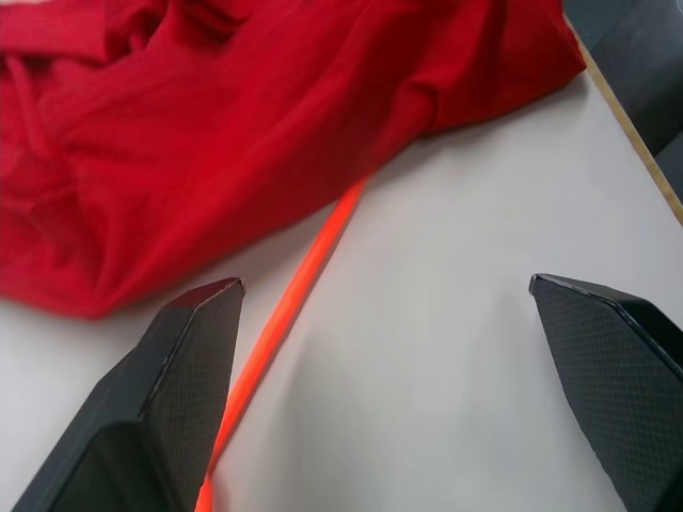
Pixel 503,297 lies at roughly 11.8 centimetres from the camera.
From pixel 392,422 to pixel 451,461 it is 1.7 centimetres.
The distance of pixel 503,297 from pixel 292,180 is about 7.4 centimetres.
